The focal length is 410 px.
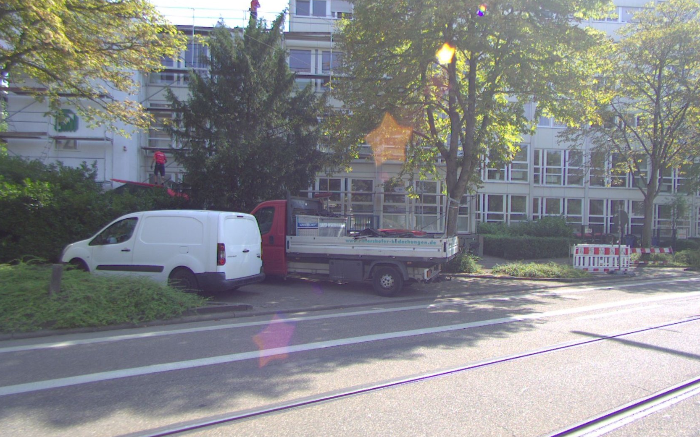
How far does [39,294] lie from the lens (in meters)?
6.18

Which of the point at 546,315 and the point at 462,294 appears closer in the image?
the point at 546,315

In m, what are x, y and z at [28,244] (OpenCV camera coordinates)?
(-8.96, 0.71, 11.50)

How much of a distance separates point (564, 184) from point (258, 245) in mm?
31075

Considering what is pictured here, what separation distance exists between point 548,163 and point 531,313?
29.6 m

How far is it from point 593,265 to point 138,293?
14935mm

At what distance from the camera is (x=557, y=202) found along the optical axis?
110 feet

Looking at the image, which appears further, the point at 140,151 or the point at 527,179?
the point at 527,179

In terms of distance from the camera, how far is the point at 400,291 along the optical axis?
956 cm

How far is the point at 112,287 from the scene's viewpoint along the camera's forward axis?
6816 mm

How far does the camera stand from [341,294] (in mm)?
9079

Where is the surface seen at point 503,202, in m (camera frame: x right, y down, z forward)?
(11.55, -1.14, 31.29)

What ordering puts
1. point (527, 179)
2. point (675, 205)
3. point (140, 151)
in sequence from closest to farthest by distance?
point (140, 151) → point (527, 179) → point (675, 205)

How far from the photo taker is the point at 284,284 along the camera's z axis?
33.5ft

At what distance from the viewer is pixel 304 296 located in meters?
8.70

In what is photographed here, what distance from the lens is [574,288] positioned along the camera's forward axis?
10593mm

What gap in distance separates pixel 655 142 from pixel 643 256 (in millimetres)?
5396

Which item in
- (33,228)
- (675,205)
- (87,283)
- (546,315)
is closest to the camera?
(87,283)

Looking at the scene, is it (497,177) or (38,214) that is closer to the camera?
(38,214)

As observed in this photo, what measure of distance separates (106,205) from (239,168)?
4216mm

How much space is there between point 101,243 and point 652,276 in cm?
1656

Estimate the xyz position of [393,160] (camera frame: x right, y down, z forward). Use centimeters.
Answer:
(243, -314, 2347)

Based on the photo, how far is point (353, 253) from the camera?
31.4ft
